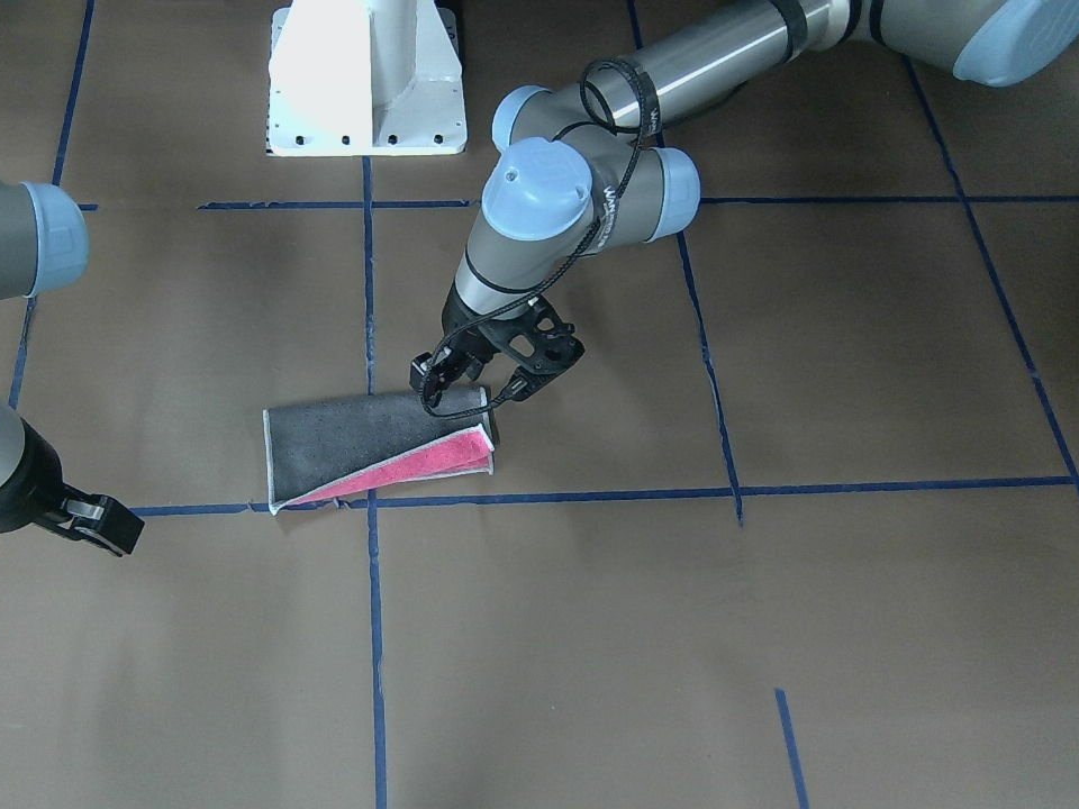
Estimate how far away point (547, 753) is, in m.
0.741
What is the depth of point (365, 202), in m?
0.994
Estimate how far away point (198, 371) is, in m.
0.886
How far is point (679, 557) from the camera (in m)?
0.820
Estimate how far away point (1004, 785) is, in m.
0.750
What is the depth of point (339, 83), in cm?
102.2
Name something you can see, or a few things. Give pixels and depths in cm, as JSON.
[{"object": "pink towel", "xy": [322, 450], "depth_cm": 85.0}, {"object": "white pedestal column", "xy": [347, 76], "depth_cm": 100.5}]
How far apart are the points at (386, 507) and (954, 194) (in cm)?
88.4
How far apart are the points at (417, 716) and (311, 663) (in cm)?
11.5
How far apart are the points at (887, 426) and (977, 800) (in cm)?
38.8
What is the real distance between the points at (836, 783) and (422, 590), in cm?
43.6
